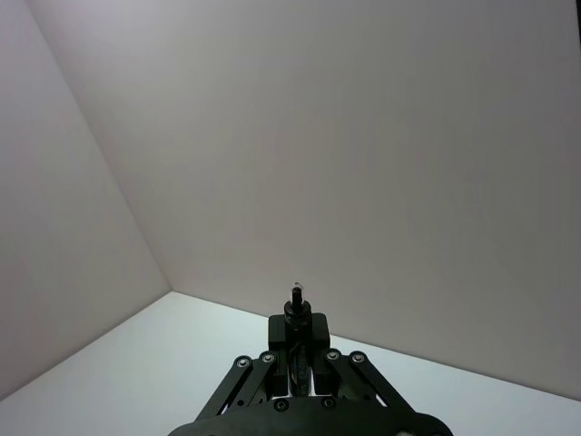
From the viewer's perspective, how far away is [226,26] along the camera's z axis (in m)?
0.444

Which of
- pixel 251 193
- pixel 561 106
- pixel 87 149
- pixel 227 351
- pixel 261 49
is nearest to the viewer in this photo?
pixel 561 106

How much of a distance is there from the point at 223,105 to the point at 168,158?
21.7 cm

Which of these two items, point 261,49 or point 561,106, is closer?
point 561,106

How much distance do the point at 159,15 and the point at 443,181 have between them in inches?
17.98

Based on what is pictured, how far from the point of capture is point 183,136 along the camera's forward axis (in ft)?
2.012

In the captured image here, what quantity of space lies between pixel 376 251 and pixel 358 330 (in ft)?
0.531

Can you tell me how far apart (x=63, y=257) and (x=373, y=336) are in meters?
0.698

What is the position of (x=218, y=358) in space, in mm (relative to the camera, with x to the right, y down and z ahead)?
(-124, 250, 636)

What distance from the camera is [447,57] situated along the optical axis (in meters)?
0.301

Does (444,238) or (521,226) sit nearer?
(521,226)

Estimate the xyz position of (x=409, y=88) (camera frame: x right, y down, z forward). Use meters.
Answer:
(0.115, -0.122, 0.334)

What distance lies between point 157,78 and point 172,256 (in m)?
0.452

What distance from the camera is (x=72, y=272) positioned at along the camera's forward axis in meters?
0.816

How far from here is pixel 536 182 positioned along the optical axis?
11.79 inches

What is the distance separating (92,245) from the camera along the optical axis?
0.842 metres

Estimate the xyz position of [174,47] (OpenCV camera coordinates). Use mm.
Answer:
(-167, -252, 524)

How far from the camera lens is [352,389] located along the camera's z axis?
0.429 ft

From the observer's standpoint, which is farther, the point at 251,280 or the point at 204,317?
the point at 204,317

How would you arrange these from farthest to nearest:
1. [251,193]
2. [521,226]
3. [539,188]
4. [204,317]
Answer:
[204,317] > [251,193] > [521,226] > [539,188]

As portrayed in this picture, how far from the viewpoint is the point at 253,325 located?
0.688 metres

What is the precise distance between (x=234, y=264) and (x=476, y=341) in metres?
0.437

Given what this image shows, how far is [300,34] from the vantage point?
38.1 centimetres
